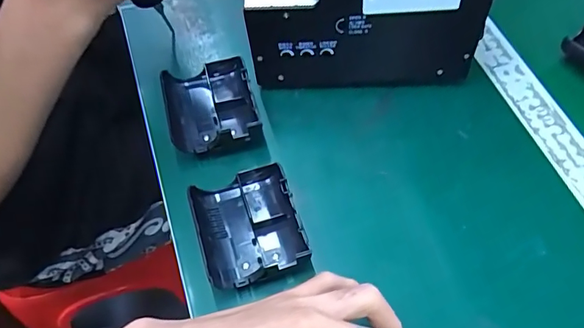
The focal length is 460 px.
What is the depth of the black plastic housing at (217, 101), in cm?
36.8
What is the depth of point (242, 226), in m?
0.31
